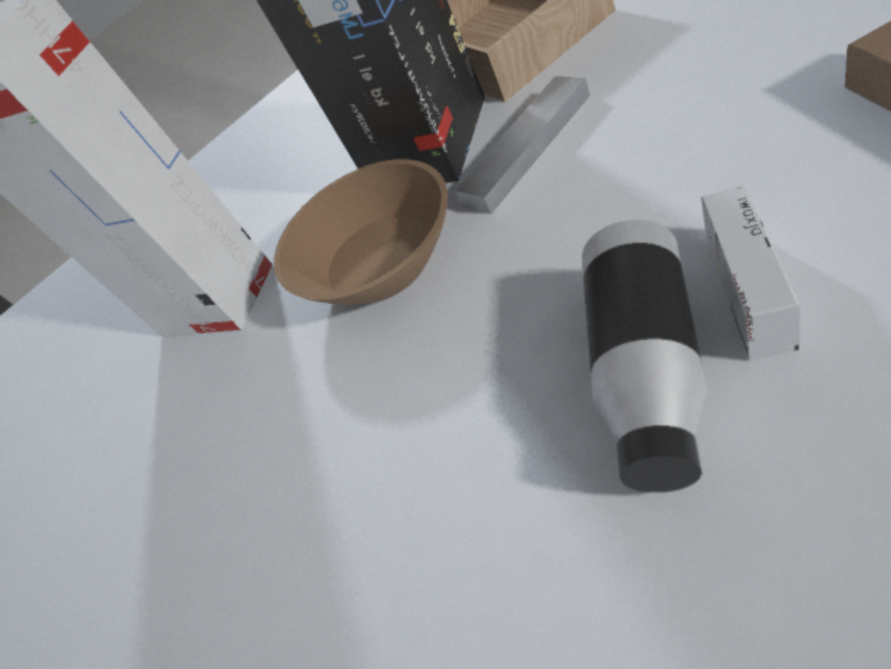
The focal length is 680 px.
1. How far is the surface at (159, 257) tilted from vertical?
0°
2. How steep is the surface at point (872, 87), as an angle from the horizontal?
90°
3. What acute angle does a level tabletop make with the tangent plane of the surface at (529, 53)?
90°
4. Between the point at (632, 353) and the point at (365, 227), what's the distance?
24 cm
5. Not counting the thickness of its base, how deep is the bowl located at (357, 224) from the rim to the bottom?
3 cm
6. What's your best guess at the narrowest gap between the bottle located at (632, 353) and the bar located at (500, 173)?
10 cm
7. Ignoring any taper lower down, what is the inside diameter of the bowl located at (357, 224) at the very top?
11 cm
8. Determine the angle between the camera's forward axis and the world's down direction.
45°
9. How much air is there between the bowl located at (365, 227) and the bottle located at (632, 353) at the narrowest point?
9 cm
